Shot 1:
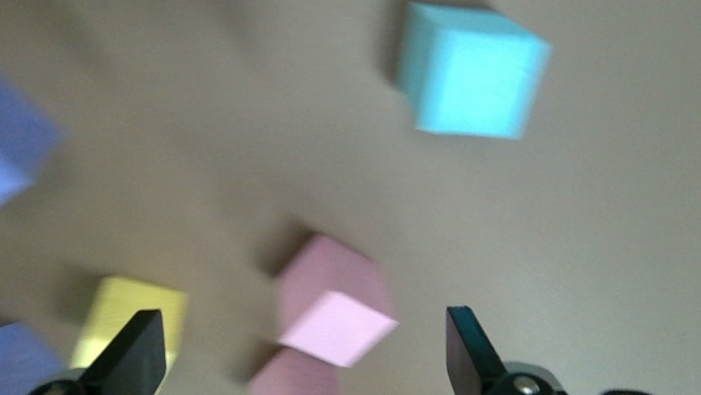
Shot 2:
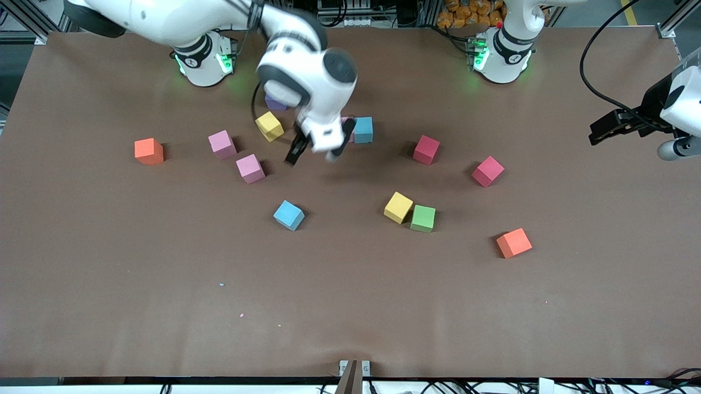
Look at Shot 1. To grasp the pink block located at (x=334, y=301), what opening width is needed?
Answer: Around 96mm.
